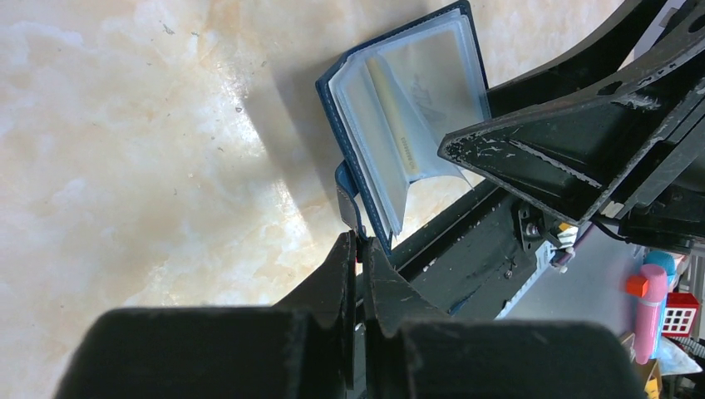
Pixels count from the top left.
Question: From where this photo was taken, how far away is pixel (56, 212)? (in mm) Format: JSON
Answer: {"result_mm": 149}

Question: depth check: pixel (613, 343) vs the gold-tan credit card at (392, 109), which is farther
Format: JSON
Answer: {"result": "gold-tan credit card at (392, 109)"}

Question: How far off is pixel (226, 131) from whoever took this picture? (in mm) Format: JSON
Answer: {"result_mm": 186}

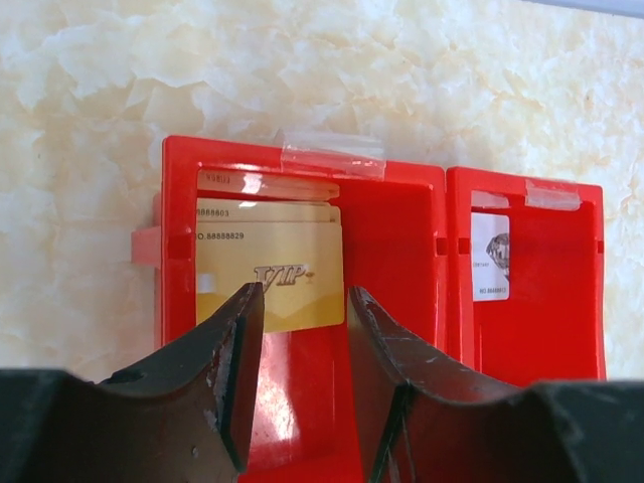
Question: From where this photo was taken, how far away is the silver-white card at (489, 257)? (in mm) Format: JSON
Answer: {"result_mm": 278}

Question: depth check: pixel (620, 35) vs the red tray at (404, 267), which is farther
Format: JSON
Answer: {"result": "pixel (620, 35)"}

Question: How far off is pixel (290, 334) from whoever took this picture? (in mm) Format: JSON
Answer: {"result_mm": 236}

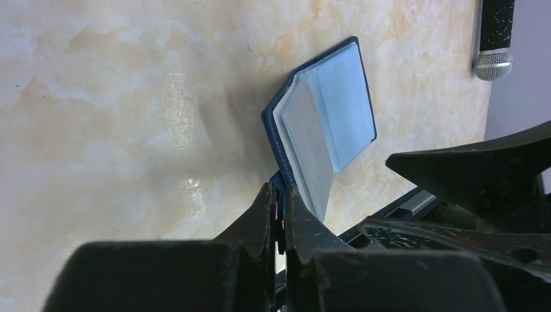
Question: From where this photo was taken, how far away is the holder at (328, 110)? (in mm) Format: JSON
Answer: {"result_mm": 226}

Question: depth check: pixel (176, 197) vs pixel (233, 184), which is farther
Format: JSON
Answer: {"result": "pixel (233, 184)"}

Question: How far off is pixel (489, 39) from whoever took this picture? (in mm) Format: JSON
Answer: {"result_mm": 432}

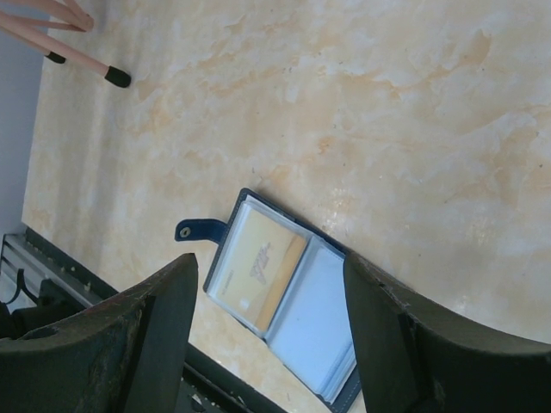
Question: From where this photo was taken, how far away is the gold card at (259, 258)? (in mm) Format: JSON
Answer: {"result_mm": 294}

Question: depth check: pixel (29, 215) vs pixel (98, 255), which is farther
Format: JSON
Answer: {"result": "pixel (29, 215)"}

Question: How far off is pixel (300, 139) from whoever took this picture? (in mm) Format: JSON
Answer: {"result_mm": 295}

